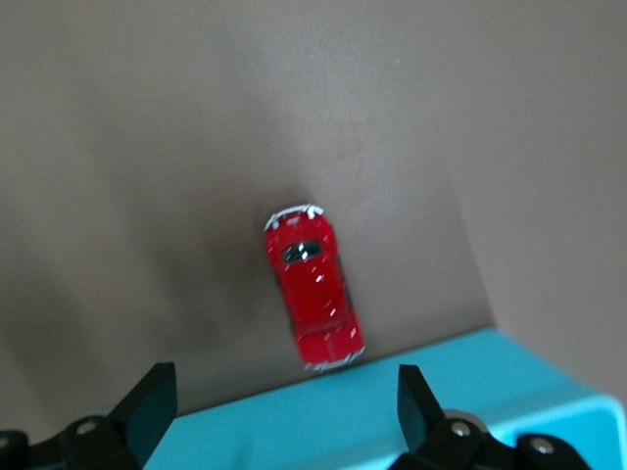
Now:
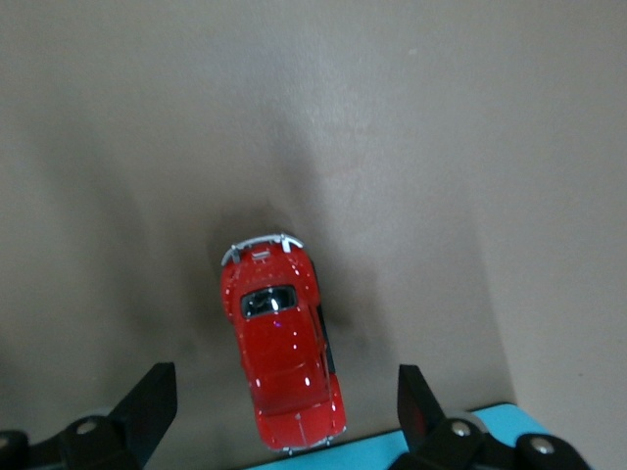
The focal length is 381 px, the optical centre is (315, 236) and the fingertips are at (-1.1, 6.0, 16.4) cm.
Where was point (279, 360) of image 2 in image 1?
[312, 292]
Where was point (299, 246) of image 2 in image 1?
[320, 213]
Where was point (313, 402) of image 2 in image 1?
[335, 323]
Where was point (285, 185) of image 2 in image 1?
[307, 168]
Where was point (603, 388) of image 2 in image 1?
[566, 310]
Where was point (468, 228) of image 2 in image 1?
[449, 193]
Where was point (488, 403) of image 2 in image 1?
[474, 327]
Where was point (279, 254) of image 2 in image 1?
[306, 219]
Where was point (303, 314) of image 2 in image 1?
[326, 262]
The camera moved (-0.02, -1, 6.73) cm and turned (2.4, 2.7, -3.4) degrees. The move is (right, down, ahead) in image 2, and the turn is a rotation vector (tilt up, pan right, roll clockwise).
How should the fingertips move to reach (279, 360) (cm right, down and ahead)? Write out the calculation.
Same point in image 1: (312, 292)
Lens distortion: small
Corrected for the turn = (312, 292) rotated by (-2.4, -2.7, 3.4) degrees = (290, 308)
Disparity in y = 308 - 360 = -52 px
Pixels from centre = 308 - 236 = 72 px
Depth = (focal length · move down - pixels from centre · move ahead) / disparity = (381 · (-1) - 72 · 6.73) / (-52) = (-381 - 484.56) / (-52) = -865.56 / (-52) = 16.6 cm
Right of the camera = (x - centre x) · depth / focal length = (279 - 315) · 16.6 / 381 = -1.6 cm
Down from the camera = (y - centre y) · depth / focal length = (360 - 236) · 16.6 / 381 = 5.4 cm
From the fingertips = (right, down, depth) - fingertips = (-1.6, 5.4, 16.6) - (-1.1, 6.0, 16.4) = (-0.5, -0.6, 0.2) cm
Between the fingers? yes
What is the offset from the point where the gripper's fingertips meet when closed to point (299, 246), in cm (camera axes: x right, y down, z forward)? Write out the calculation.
Same point in image 1: (320, 213)
Lens distortion: small
Corrected for the turn = (320, 213) rotated by (-2.4, -2.7, 3.4) degrees = (303, 229)
Disparity in y = 229 - 246 = -17 px
Pixels from centre = 229 - 236 = -7 px
Depth = (focal length · move down - pixels from centre · move ahead) / disparity = (381 · (-1) - (-7) · 6.73) / (-17) = (-381 - (-47.11)) / (-17) = -333.89 / (-17) = 19.6 cm
Right of the camera = (x - centre x) · depth / focal length = (299 - 315) · 19.6 / 381 = -0.8 cm
Down from the camera = (y - centre y) · depth / focal length = (246 - 236) · 19.6 / 381 = 0.5 cm
From the fingertips = (right, down, depth) - fingertips = (-0.8, 0.5, 19.6) - (-1.1, 6.0, 16.4) = (0.3, -5.5, 3.2) cm
Between the fingers? no
